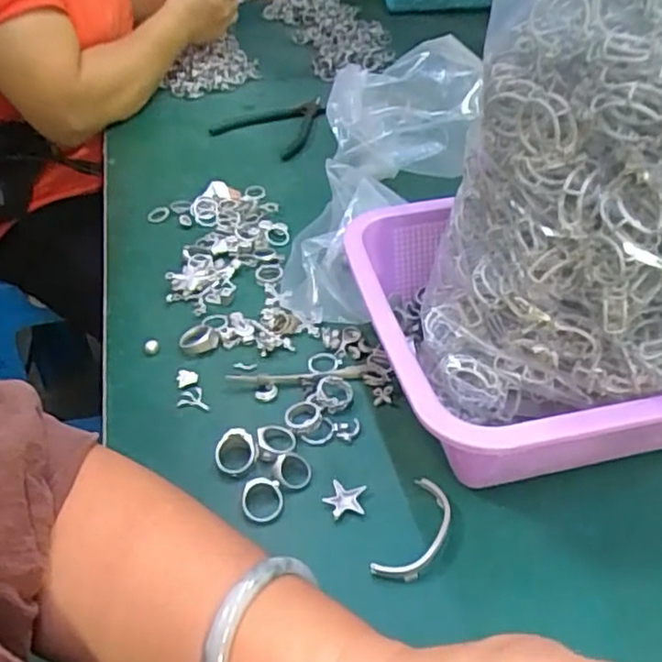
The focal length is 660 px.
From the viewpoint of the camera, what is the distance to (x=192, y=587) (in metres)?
0.264

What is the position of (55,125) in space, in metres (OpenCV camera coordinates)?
(-0.315, -0.235, 0.750)

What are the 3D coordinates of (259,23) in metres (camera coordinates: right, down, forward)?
(-0.114, -0.487, 1.040)

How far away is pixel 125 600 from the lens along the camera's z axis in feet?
0.879

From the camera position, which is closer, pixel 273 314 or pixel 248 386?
pixel 248 386

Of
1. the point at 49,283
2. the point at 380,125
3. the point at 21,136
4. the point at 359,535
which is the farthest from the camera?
the point at 49,283

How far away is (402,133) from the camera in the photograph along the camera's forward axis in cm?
60.7

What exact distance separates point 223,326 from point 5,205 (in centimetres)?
50.1

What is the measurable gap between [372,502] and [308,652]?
146 mm

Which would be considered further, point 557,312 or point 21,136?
point 21,136

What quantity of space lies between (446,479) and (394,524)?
0.138ft

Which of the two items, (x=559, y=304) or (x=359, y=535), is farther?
(x=359, y=535)

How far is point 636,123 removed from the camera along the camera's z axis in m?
0.257

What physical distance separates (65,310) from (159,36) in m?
0.406

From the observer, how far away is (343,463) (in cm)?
39.7

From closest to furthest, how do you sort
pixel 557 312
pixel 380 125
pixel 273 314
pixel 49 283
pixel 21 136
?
pixel 557 312
pixel 273 314
pixel 380 125
pixel 21 136
pixel 49 283

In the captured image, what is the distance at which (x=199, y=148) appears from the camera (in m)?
0.745

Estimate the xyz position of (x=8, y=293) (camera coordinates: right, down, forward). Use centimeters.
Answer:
(-48.3, -5.6, 98.3)

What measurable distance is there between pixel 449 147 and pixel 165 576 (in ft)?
1.532

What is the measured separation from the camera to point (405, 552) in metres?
0.348

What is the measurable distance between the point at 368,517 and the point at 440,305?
0.129 metres

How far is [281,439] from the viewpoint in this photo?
40.8 centimetres

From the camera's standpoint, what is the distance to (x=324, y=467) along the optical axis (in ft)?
1.299
